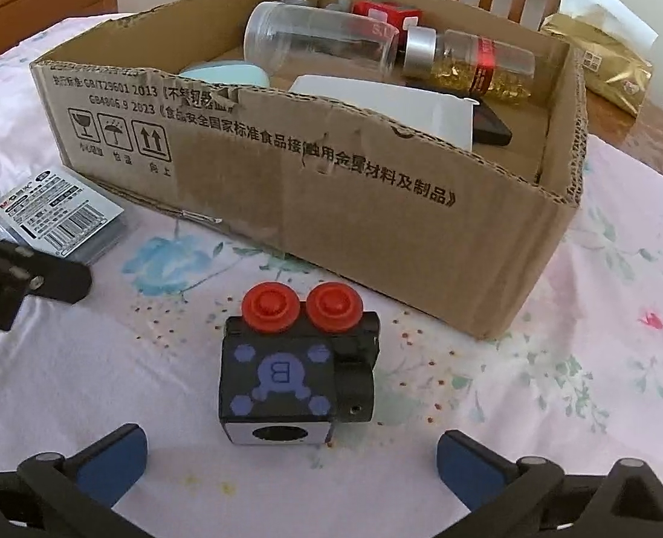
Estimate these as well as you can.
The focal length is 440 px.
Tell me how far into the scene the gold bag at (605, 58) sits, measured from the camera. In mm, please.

Estimated at 361 millimetres.

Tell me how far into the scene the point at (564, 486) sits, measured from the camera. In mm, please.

Estimated at 75 millimetres.

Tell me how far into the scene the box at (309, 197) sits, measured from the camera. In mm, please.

Estimated at 160 millimetres.

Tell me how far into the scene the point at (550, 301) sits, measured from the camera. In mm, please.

Estimated at 194 millimetres.

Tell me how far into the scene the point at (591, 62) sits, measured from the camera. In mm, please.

Estimated at 373 millimetres.

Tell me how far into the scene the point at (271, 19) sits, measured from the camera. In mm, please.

Estimated at 247 millimetres.

